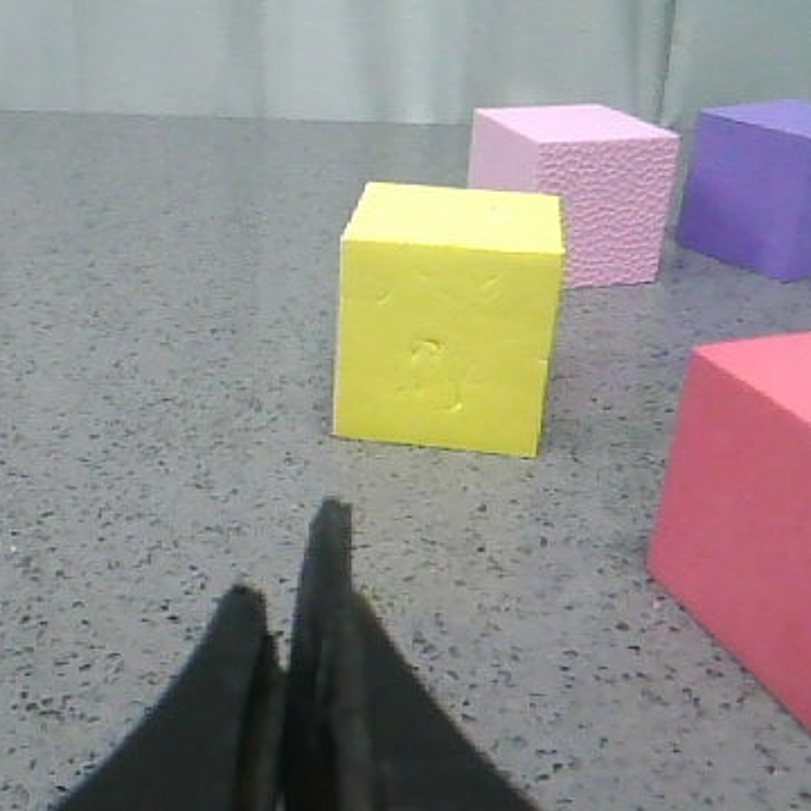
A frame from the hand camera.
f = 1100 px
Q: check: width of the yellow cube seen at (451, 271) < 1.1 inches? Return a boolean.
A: False
